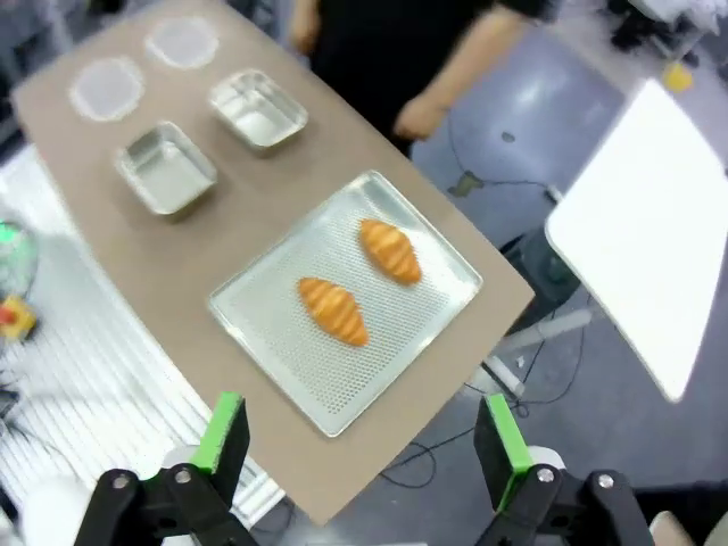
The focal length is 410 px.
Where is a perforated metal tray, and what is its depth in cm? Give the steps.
Position in the image: (341, 381)
Endpoints: (288, 236), (410, 363)
Size in pixels = √((410 − 288)² + (363 − 236)²) = 176 px
Real size ≈ 30.4 cm
Depth = focal length × real size / size in pixels = 410 × 30.4 / 176 = 70.8 cm
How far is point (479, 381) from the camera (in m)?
1.658
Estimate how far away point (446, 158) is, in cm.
195.9
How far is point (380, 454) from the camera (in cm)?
63.5
